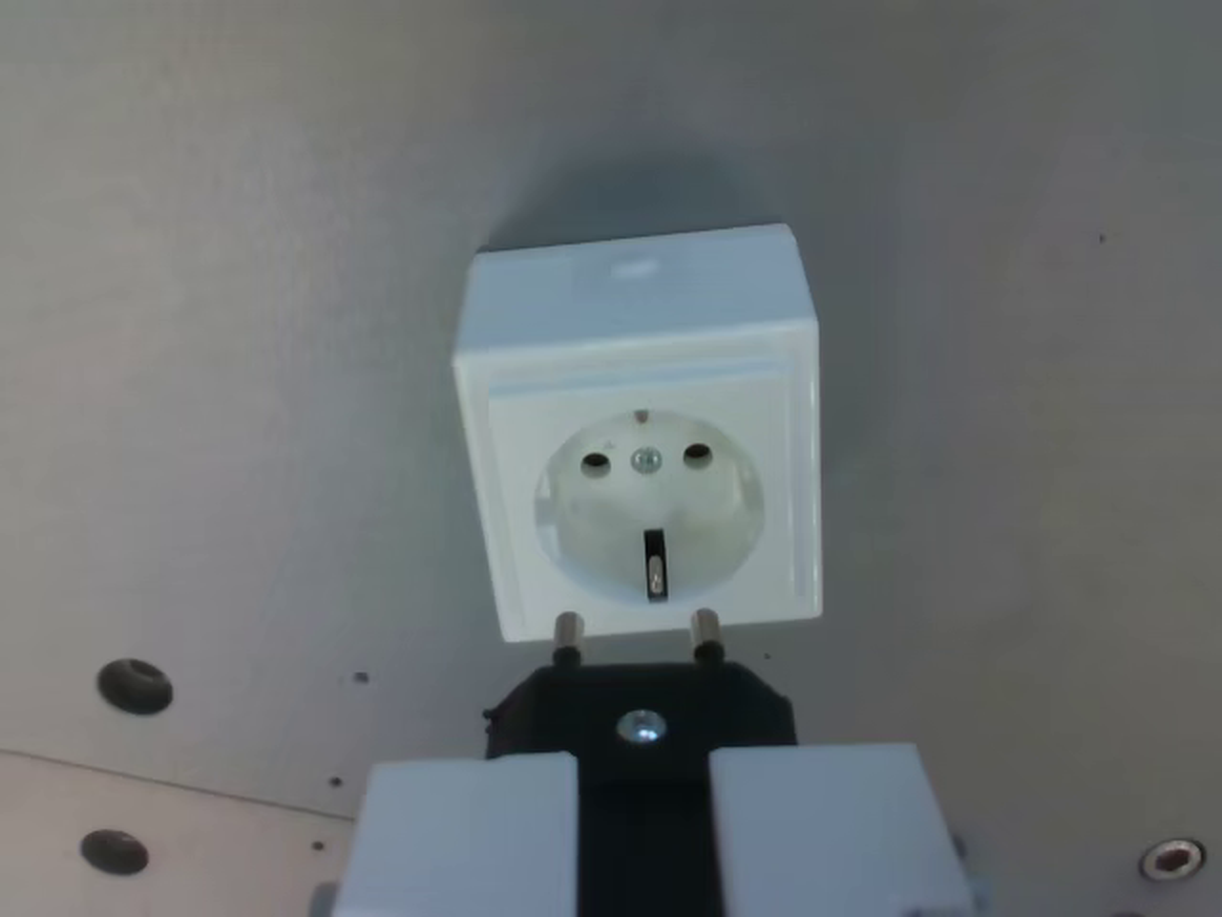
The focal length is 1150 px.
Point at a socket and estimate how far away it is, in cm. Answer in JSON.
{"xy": [638, 373], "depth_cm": 18.8}
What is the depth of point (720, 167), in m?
0.221
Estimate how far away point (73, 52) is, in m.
0.210
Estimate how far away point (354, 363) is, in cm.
24.1
